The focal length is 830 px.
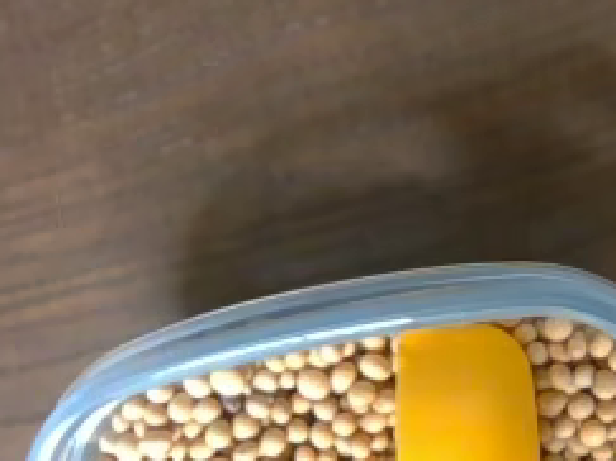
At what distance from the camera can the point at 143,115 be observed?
26.0 cm

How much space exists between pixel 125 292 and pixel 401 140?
0.098 m

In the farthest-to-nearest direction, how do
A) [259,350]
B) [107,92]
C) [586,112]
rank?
[107,92], [586,112], [259,350]

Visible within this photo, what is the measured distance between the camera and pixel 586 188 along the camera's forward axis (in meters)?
0.237

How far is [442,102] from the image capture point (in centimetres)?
24.2

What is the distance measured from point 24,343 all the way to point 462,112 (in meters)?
0.156

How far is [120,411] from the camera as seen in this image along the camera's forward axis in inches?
8.15

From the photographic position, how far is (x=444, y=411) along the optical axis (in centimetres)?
18.1

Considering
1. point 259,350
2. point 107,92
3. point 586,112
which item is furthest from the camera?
point 107,92

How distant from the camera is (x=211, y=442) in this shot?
0.202m

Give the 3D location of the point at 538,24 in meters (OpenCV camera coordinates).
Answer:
(0.067, -0.060, 0.234)

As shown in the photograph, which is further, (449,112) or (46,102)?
(46,102)

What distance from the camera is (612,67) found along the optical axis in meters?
0.231

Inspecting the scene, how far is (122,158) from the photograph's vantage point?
10.35 inches

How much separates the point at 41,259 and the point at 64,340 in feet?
0.087

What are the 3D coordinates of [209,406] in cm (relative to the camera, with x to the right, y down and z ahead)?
(-2.3, 4.2, 20.3)

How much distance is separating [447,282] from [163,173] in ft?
0.365

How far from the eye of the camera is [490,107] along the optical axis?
0.785 feet

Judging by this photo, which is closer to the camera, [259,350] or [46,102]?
[259,350]

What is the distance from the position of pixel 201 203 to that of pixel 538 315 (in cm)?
11.9

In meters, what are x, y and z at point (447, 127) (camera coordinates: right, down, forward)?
(0.042, -0.030, 0.243)

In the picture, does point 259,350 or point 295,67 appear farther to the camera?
point 295,67

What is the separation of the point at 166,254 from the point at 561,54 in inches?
5.26
